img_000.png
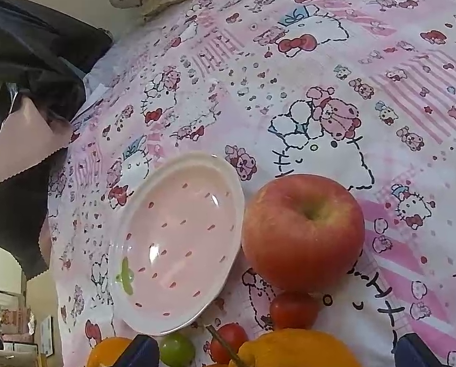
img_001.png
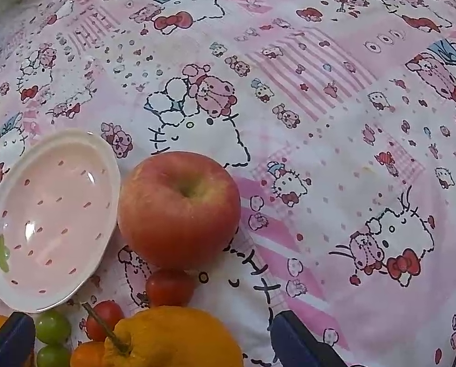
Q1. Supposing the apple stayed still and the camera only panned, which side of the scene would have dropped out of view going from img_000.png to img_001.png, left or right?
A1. left

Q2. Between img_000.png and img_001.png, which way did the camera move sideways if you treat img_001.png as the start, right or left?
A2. left

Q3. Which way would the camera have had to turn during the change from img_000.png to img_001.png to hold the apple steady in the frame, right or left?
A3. left

